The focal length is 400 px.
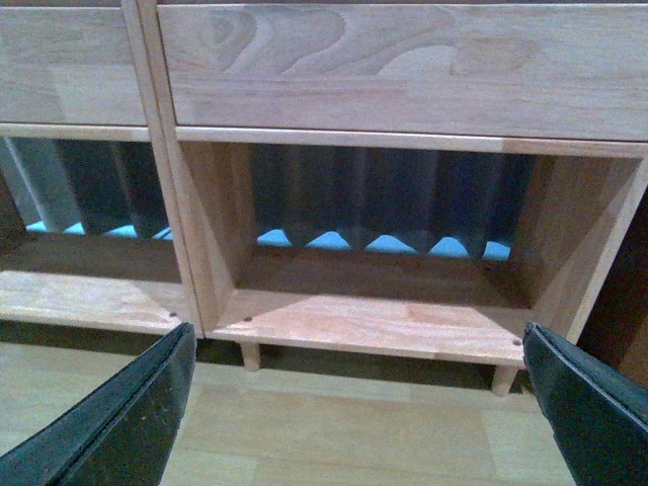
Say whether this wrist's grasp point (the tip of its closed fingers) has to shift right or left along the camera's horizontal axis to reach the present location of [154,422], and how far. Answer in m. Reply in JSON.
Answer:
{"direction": "left", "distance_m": 0.042}

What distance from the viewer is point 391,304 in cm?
76.0

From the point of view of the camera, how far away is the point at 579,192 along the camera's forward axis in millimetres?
560

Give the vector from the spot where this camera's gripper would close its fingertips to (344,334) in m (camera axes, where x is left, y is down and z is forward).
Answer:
(-0.027, 0.127, 0.594)

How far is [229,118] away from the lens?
48.3 cm

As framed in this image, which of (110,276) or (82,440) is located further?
(110,276)

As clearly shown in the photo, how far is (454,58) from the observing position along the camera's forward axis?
0.417m

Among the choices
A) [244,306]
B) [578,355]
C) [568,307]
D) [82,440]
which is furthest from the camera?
[244,306]

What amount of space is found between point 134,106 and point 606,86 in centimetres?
53.0

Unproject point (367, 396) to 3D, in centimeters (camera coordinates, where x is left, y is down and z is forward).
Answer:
(-7.6, 26.6, 72.0)

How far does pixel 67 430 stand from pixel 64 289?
2.856ft

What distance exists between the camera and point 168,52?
0.453 m

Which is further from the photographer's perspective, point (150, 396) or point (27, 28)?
point (27, 28)

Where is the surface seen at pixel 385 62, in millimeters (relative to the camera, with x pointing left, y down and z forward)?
(-65, -197, 426)

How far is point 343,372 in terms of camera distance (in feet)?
2.492

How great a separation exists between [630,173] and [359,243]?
0.522m

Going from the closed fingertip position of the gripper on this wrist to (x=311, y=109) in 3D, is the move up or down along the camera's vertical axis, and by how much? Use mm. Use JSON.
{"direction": "up", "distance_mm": 181}

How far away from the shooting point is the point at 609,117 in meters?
0.429

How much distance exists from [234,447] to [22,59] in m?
0.610

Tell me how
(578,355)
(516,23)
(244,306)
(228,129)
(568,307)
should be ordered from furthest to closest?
1. (244,306)
2. (568,307)
3. (228,129)
4. (516,23)
5. (578,355)

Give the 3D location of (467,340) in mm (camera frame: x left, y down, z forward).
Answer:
(-242, 158, 682)

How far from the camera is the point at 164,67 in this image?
0.459m

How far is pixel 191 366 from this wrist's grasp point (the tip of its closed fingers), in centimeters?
4.2

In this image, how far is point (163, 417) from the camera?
0.084 meters

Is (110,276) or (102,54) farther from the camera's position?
(110,276)

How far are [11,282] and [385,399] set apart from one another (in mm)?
775

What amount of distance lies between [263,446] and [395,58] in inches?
23.38
